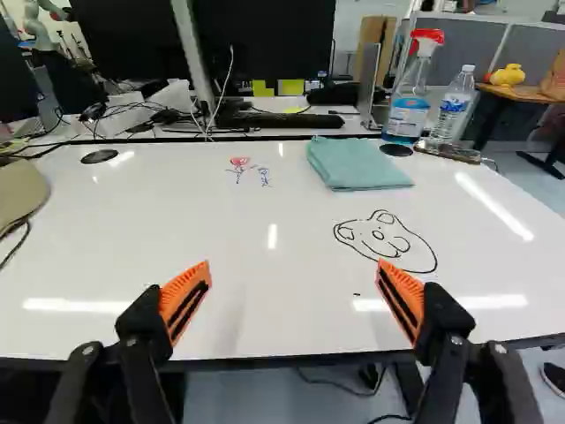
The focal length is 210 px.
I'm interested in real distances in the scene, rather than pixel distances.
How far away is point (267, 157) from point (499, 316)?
1.736ft

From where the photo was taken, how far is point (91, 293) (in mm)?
256

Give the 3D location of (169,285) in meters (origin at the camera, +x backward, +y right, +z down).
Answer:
(-0.141, -0.081, 0.044)

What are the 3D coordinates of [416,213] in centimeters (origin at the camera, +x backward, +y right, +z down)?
(-38.2, 23.0, -1.2)

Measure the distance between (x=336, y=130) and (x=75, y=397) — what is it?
78.4 centimetres

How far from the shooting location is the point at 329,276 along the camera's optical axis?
0.277 metres

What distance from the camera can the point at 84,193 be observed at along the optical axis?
431 millimetres

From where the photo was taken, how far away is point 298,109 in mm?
921

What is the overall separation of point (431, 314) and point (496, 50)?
2.827 meters

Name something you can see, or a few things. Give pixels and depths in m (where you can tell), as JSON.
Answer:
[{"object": "green towel", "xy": [356, 164], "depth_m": 0.500}, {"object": "water bottle", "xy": [454, 104]}, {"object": "spray bottle", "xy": [409, 109], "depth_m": 0.580}, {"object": "keyboard", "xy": [281, 120], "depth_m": 0.733}]

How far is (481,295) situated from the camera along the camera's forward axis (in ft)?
0.838

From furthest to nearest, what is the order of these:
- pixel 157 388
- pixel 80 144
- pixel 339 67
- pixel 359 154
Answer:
pixel 339 67
pixel 80 144
pixel 359 154
pixel 157 388

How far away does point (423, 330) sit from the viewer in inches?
4.51

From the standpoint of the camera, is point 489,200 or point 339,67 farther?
point 339,67

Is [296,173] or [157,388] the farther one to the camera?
[296,173]

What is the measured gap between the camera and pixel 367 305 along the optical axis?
0.809ft

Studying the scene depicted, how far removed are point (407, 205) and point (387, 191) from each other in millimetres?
54

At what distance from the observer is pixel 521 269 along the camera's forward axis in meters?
0.283
